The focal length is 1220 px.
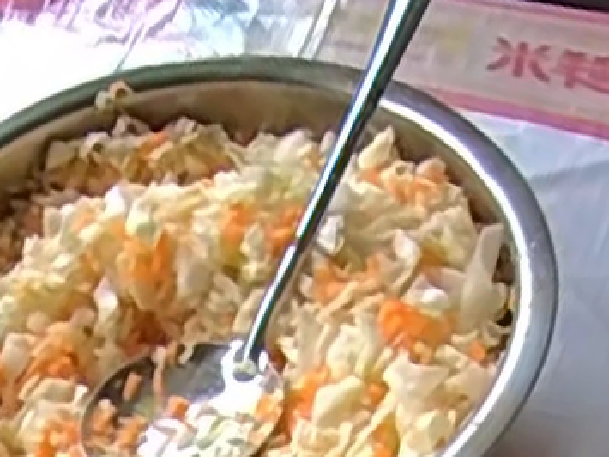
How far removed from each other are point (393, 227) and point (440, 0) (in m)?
0.207

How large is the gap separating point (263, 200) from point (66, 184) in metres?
0.078

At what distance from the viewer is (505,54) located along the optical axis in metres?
0.501

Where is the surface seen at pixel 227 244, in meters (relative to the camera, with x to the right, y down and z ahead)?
(-0.021, 0.005, 0.336)

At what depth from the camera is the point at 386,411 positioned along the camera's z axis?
0.984 feet

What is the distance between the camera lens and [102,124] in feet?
1.273

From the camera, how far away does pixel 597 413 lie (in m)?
0.360

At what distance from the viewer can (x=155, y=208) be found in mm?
359

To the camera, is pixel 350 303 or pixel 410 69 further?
pixel 410 69

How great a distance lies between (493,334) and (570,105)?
178mm

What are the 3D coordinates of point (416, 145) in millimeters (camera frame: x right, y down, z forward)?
(34, -25, 369)

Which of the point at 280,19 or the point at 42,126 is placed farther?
the point at 280,19

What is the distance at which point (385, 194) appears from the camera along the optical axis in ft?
1.148

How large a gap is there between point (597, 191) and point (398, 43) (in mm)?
136

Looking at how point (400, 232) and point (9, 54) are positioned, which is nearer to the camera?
point (400, 232)

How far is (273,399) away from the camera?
1.030 feet

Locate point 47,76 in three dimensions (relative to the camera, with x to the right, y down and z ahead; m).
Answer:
(-0.110, -0.065, 0.530)

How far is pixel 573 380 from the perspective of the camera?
1.215 feet

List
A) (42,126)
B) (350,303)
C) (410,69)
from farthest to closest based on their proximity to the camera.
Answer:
(410,69) > (42,126) > (350,303)

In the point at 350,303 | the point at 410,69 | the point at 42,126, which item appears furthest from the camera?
the point at 410,69

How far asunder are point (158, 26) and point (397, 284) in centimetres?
25.0

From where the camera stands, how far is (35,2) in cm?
56.0

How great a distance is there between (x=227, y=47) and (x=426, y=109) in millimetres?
180
